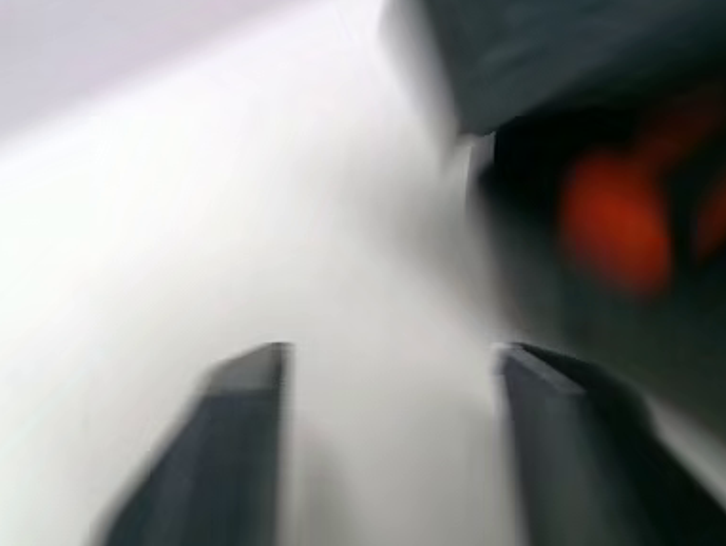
**Estimate the distance from the camera to the point at (593, 261). Give it in mm. Just the number.**
130

**Tell which is farther away: the point at (650, 175) or the point at (593, 463).**
point at (650, 175)

**For this image, determine the depth of the point at (675, 261). Give it in mm. Just the number.**
125

